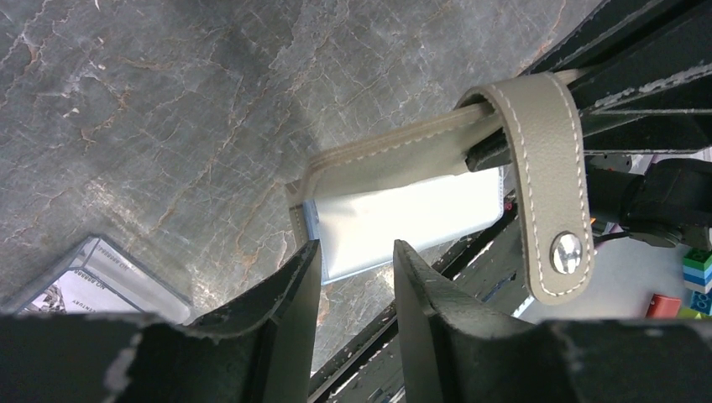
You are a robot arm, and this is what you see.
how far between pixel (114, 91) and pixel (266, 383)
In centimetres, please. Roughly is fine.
Approximately 24 cm.

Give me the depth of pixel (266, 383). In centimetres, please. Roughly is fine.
Approximately 6 cm.

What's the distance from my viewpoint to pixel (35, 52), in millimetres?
Approximately 210 mm.

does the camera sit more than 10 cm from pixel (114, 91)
Yes.

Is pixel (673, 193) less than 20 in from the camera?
Yes.

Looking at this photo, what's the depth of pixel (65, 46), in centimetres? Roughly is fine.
Approximately 22 cm.

